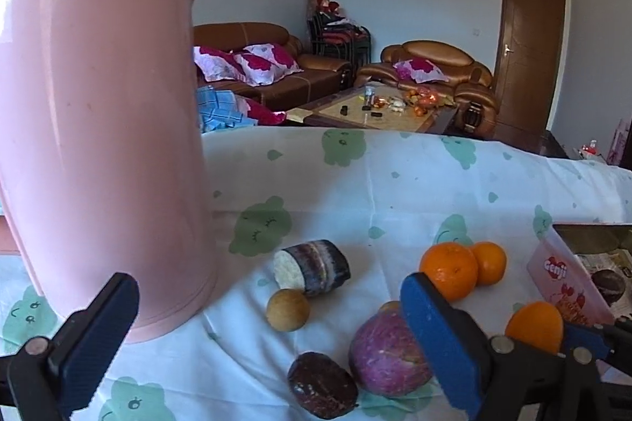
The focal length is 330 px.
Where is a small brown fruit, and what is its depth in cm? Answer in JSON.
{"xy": [288, 312], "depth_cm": 18.3}
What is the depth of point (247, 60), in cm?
253.5
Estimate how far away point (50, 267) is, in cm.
15.1
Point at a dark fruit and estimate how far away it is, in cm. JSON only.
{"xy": [324, 387], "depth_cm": 13.0}
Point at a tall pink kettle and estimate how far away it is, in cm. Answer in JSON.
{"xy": [72, 18], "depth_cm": 10.3}
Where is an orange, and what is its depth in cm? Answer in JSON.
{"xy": [449, 265], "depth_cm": 20.1}
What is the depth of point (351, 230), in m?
0.277
